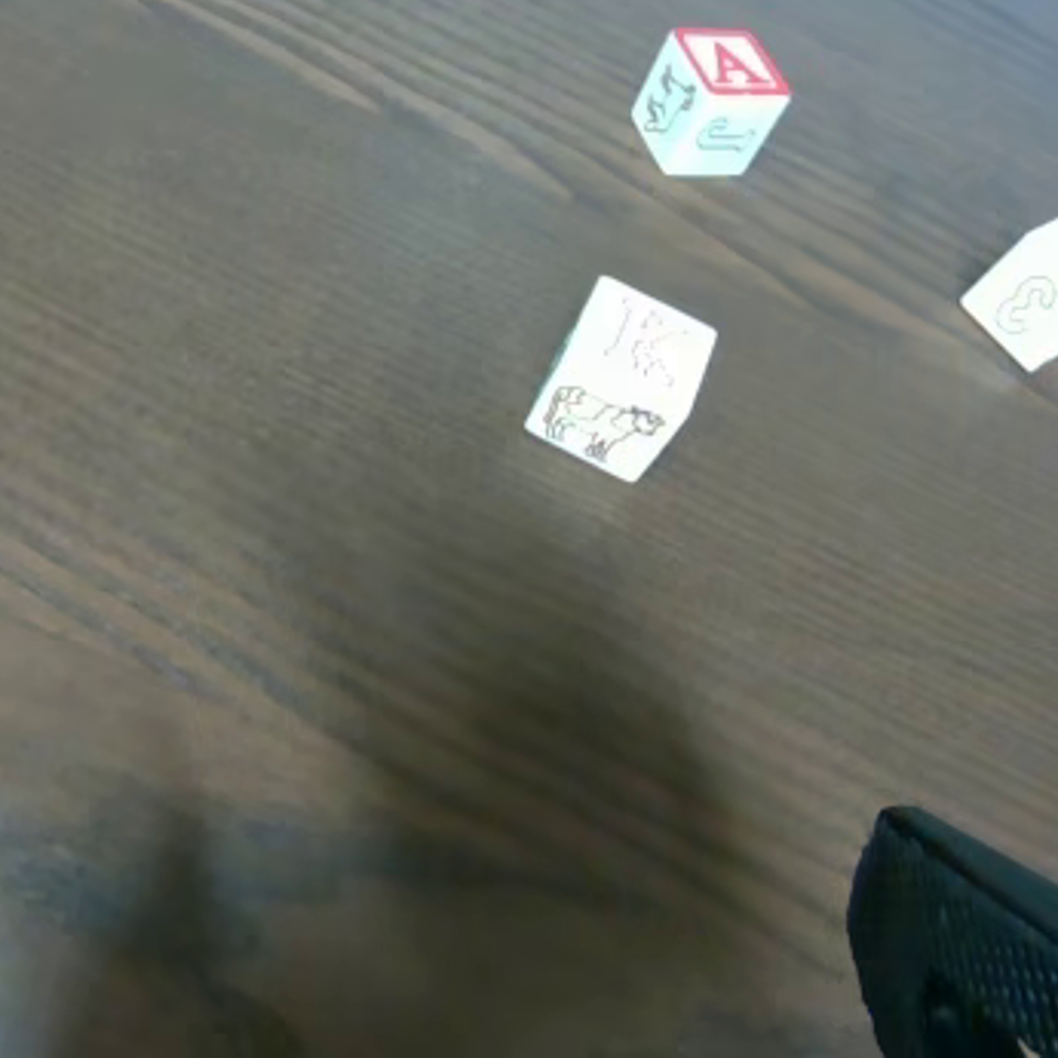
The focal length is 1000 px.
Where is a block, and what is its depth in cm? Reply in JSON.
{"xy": [617, 397], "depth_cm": 21.9}
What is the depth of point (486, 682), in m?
0.206
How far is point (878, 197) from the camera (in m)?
0.324
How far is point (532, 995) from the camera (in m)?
0.178
